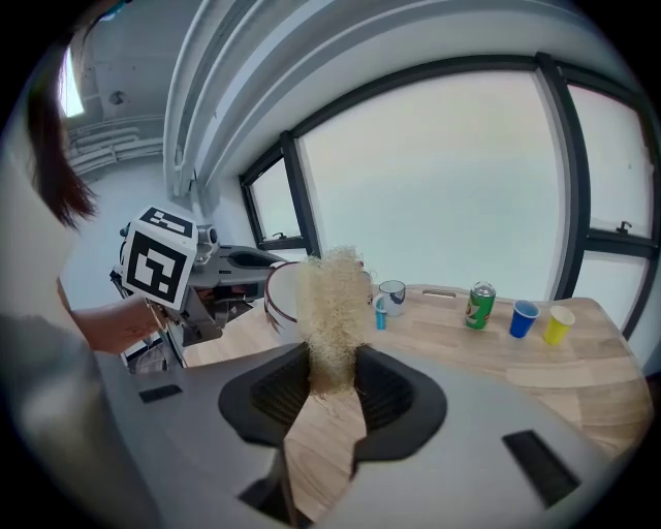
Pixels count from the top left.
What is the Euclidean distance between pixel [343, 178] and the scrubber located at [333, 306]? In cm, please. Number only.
104.8
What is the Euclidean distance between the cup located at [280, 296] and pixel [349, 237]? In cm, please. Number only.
100.8
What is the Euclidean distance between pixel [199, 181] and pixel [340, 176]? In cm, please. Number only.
203.6
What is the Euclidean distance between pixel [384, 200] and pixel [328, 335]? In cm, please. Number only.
92.1
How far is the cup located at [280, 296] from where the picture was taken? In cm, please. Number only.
13.4
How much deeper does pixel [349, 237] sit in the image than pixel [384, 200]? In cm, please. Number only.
24.6
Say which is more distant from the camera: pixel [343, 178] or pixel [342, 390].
pixel [343, 178]
